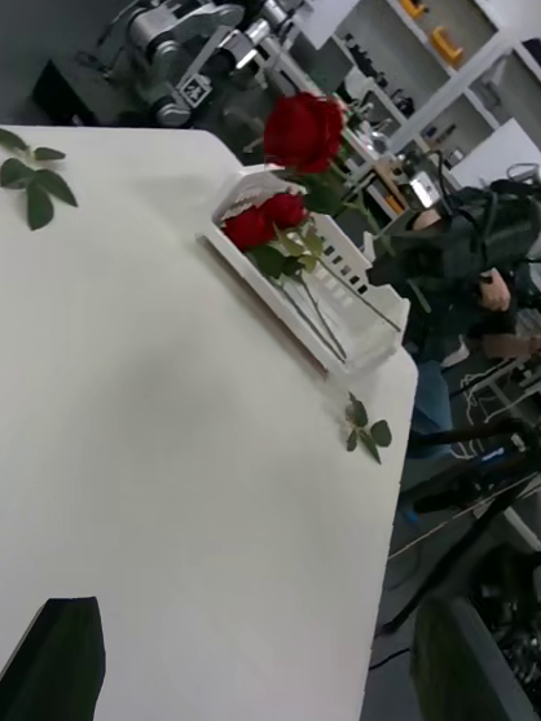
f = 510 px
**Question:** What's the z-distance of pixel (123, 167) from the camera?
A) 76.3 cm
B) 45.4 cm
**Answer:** A)

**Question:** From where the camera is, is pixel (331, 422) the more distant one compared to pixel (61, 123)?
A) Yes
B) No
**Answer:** B)

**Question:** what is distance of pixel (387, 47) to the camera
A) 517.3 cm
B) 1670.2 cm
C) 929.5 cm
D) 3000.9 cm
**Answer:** A)

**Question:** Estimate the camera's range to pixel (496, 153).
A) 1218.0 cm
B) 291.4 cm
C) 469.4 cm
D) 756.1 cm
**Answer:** B)

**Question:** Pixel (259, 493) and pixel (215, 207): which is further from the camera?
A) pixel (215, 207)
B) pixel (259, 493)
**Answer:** A)

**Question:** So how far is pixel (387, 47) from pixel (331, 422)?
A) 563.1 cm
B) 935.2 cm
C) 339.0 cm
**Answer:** A)

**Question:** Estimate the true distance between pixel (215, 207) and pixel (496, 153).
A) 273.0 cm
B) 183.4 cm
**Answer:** A)

